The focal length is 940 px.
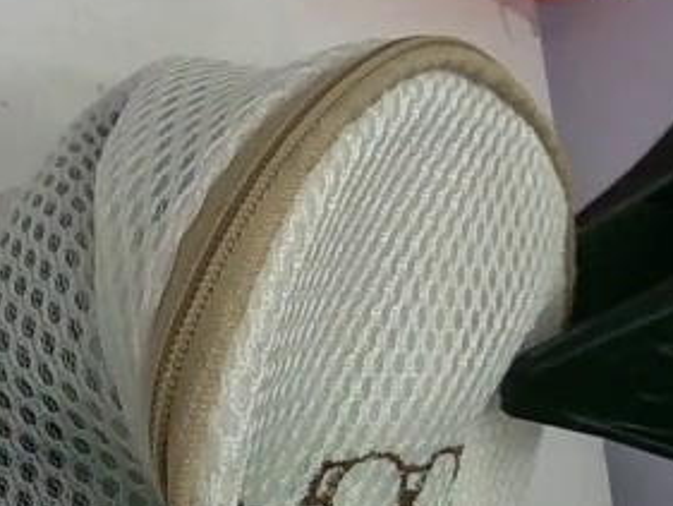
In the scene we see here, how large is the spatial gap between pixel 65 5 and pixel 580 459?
21.68 inches

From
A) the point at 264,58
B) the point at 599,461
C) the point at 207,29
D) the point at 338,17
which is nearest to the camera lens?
the point at 207,29

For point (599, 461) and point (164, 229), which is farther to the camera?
point (599, 461)

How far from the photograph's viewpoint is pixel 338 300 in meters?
0.152

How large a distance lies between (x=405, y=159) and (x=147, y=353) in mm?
65

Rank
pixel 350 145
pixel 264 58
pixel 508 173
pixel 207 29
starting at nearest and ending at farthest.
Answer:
pixel 350 145 < pixel 508 173 < pixel 207 29 < pixel 264 58

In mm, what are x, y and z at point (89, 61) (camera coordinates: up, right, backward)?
(61, -80, -303)

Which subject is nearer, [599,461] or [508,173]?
[508,173]

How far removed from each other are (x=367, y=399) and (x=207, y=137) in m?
0.058

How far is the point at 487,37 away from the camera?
68.0cm

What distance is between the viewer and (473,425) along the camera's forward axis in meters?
0.197

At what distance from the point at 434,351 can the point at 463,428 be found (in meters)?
0.023

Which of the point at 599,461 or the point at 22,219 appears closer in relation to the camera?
the point at 22,219

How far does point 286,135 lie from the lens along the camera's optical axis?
0.133 meters

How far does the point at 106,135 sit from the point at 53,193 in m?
0.012

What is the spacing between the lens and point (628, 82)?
823 mm

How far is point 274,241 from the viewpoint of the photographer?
12.5cm

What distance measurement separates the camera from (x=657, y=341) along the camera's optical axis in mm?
213

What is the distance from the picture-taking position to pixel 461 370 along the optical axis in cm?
18.8

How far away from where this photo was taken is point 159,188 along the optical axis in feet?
0.423

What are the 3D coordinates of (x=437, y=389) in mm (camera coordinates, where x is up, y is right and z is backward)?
(-27, 19, -182)

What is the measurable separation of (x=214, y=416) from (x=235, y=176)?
0.033 metres

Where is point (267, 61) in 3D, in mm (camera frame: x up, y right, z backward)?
(80, -30, -403)
